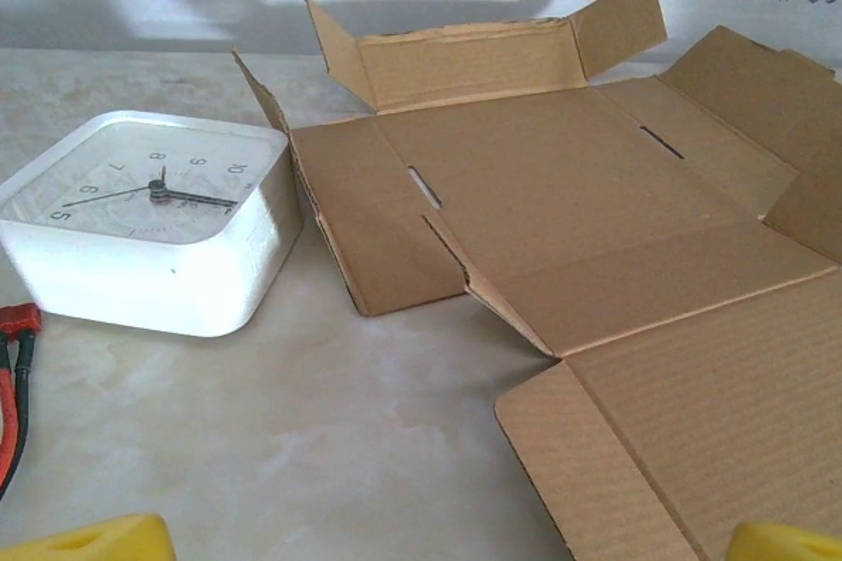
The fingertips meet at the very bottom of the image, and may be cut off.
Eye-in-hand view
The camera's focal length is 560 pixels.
Q: If you want to line up with the white clock seen at (156,213), is it a left or a right move?
A: left
Q: For this image, determine the depth of the white clock seen at (156,213). In cm, please. Leave out the unit.
A: 19.7
